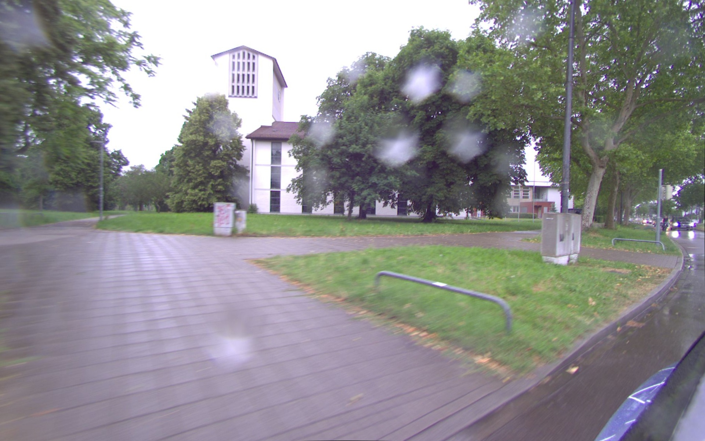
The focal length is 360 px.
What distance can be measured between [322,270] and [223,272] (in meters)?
1.71

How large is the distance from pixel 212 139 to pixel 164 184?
16.6 m

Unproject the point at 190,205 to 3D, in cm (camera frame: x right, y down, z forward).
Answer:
(-1901, -126, 4410)

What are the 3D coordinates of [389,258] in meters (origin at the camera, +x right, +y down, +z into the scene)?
(0.94, 0.91, 8.19)

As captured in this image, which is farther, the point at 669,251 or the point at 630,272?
the point at 669,251

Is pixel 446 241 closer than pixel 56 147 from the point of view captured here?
Yes

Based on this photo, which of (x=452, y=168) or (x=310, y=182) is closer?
(x=452, y=168)

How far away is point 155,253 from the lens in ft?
24.9

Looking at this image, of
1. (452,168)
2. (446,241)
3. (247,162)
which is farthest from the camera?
(247,162)

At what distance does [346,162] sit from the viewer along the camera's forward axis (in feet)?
70.5

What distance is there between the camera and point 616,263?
9990 mm

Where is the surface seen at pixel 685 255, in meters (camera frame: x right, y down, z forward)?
(12.85, 1.44, 13.86)

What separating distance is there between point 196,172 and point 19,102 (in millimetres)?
36535

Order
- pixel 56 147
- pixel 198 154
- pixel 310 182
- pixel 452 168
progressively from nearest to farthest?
pixel 56 147, pixel 452 168, pixel 310 182, pixel 198 154

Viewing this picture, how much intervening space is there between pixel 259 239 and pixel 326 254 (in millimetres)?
3626

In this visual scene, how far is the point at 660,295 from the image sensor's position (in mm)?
6821

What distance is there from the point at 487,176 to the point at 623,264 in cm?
1509

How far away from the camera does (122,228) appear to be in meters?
15.2

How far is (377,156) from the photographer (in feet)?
66.7

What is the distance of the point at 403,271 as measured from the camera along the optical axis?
22.5 feet

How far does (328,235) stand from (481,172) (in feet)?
55.7

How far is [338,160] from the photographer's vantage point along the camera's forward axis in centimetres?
2002

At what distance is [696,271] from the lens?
1025cm
